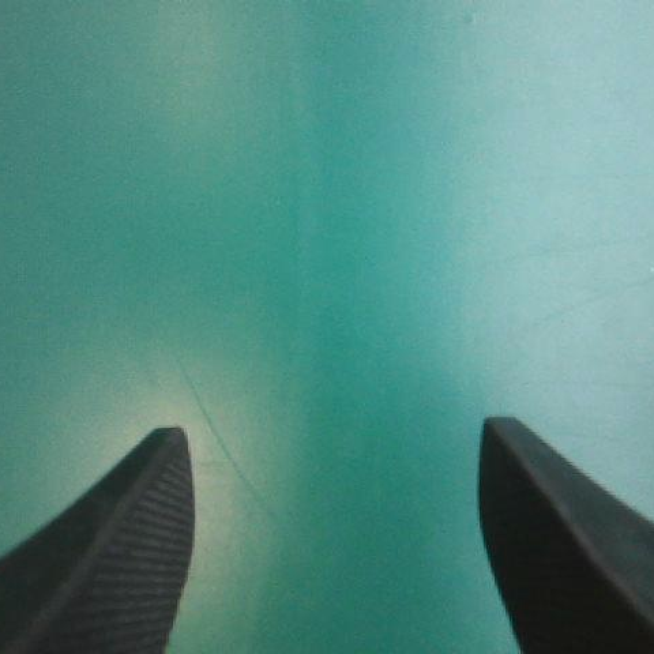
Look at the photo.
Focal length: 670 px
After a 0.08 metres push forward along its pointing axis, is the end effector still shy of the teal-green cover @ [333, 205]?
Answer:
yes
